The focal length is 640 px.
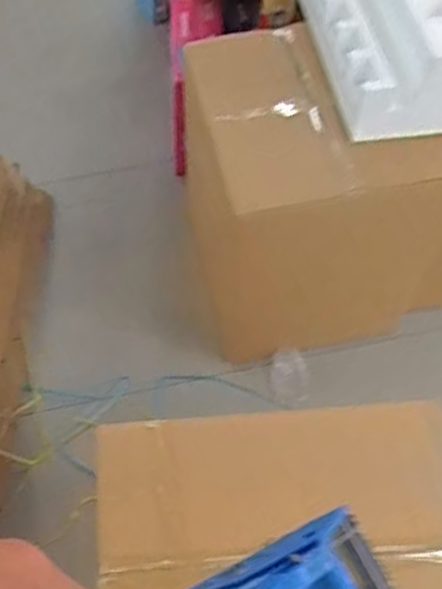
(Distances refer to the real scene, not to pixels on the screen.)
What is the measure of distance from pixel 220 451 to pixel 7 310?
0.903m

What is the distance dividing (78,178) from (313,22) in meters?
0.798

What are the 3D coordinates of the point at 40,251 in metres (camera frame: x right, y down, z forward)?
(-0.514, -0.119, 1.796)

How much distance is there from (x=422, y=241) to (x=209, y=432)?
796 millimetres

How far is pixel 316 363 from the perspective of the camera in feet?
5.346

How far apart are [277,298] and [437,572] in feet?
2.935

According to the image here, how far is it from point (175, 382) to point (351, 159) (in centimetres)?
66.4

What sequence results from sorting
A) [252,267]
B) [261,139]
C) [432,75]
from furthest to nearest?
[252,267] → [261,139] → [432,75]

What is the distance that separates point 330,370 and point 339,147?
542 millimetres

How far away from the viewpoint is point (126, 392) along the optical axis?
1.589m

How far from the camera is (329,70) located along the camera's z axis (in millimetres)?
1441

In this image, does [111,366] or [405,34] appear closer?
[405,34]

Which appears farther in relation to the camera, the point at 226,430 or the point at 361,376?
the point at 361,376

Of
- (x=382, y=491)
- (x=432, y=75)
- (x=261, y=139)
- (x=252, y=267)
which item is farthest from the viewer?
(x=252, y=267)

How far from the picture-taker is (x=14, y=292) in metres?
1.667

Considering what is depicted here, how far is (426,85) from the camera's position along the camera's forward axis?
4.396 feet

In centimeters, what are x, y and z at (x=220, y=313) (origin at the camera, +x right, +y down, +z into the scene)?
(-0.4, 5.6, 181.8)

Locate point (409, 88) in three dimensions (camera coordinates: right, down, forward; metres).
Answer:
(0.364, -0.397, 1.340)

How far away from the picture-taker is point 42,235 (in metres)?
1.812

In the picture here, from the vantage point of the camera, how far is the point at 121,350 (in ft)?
5.749

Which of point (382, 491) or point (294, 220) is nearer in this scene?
point (382, 491)

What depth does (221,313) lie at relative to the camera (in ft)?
5.939

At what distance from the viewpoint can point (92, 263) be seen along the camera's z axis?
186.3cm
